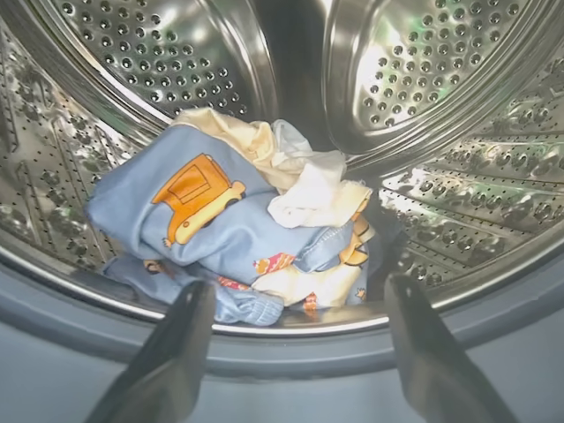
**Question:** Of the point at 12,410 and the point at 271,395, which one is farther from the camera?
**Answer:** the point at 271,395

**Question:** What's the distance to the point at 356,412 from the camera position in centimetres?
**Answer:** ~19.7 cm

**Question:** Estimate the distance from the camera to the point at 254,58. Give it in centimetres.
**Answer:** ~36.6 cm

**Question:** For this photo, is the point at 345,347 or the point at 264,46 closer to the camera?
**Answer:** the point at 345,347

